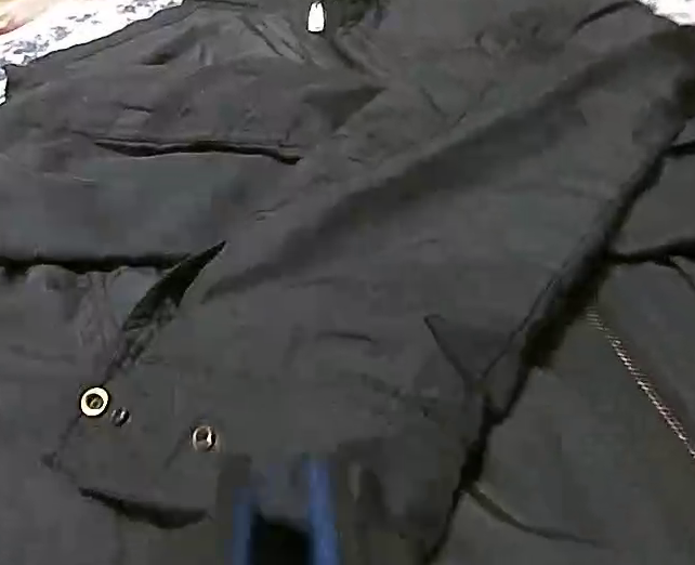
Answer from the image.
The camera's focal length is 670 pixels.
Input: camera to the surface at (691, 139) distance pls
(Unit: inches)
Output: 11.9
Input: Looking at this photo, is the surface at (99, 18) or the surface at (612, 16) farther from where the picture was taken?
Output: surface at (99, 18)
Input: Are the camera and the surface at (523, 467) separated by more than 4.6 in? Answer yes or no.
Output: Yes
